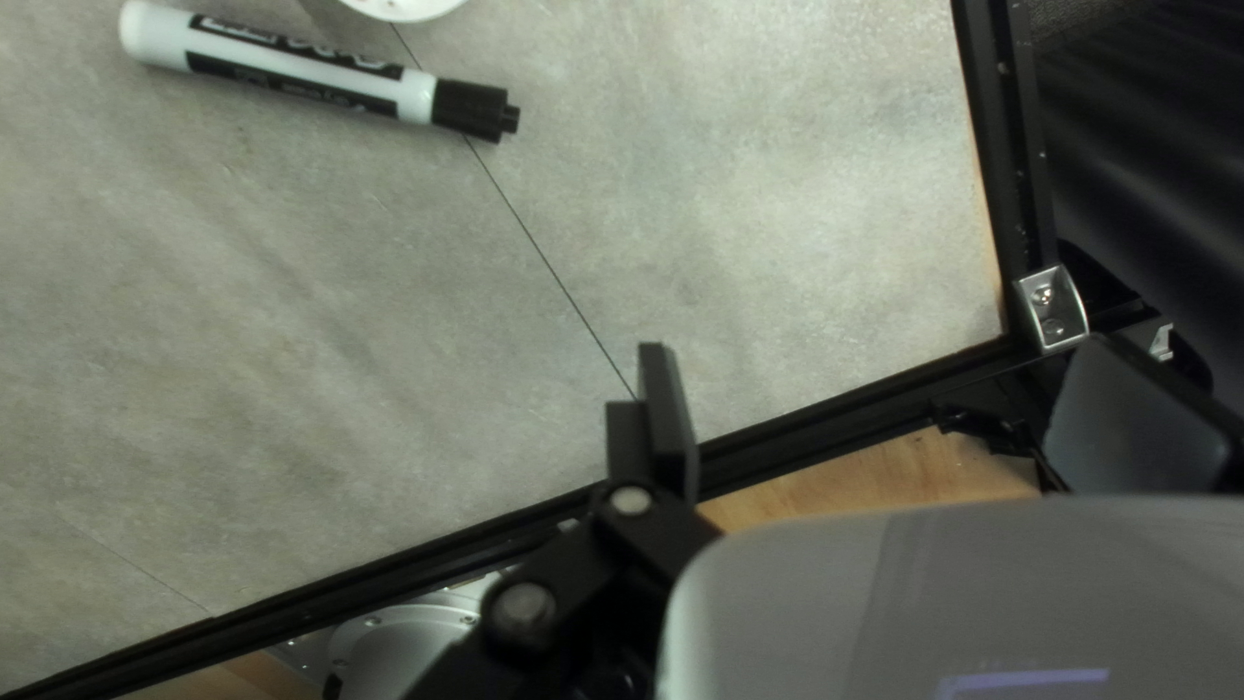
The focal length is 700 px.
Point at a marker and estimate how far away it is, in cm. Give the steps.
Pixel: (188, 42)
Edge pixels: (311, 99), (324, 48)
Size in pixels = sqrt((324 - 311)^2 + (99 - 48)^2) = 53 px
True size: about 1.6 cm
Depth = focal length * true size / size in pixels = 700 * 1.6 / 53 = 21.1 cm
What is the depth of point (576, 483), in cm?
35.4
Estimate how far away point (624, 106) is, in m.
0.240
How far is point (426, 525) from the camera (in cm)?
37.2
